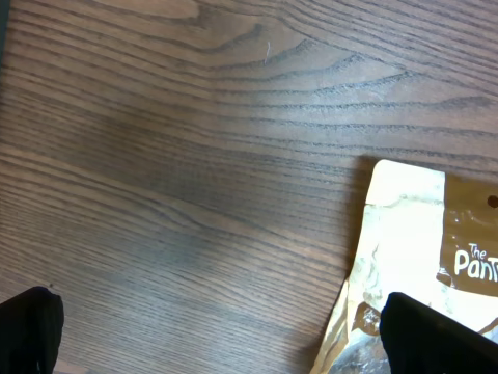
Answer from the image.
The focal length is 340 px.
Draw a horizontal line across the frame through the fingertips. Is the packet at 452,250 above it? Yes
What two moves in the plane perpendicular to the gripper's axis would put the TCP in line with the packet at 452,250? Right: 144 mm, then down: 52 mm
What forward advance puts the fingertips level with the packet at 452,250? Approximately 96 mm
